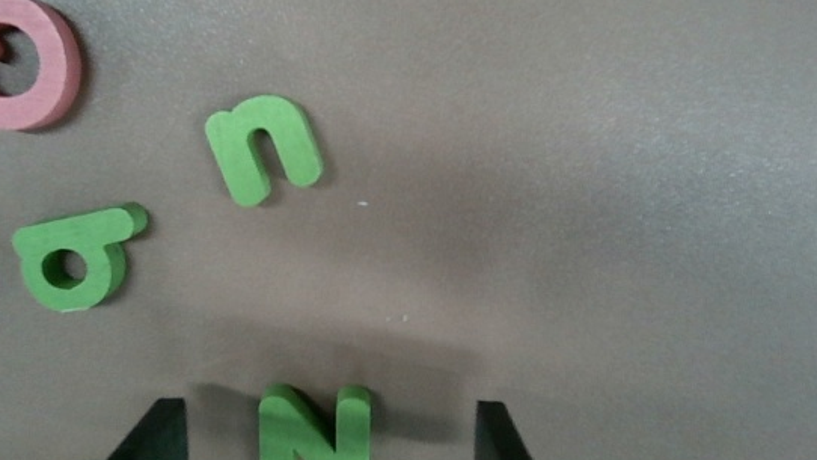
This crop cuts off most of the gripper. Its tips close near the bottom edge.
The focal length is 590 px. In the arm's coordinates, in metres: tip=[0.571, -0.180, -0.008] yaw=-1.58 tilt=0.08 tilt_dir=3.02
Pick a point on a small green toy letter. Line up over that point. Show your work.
Small green toy letter: at (293, 432)
Going straight down, the gripper lands at: (329, 441)
Offset right in the picture ≈ -0.009 m
Offset up in the picture ≈ 0.007 m
Picture right, in the arm's axes = (cos(yaw), sin(yaw)) = (cos(-1.58), sin(-1.58)) = (-0.009, -1.000)
Picture up, in the arm's axes = (-sin(yaw), cos(yaw)) = (1.000, -0.009)
Move = offset right · picture right + offset up · picture up = -0.009 · (-0.009, -1.000) + 0.007 · (1.000, -0.009) = (0.007, 0.009) m
New position = tip + move = (0.571, -0.180) + (0.007, 0.009) = (0.578, -0.171) m
Distance to move = √(0.007² + 0.009²) = 0.011 m
Lined up before moving (within 0.02 m)? 0.011 < 0.02, so yes
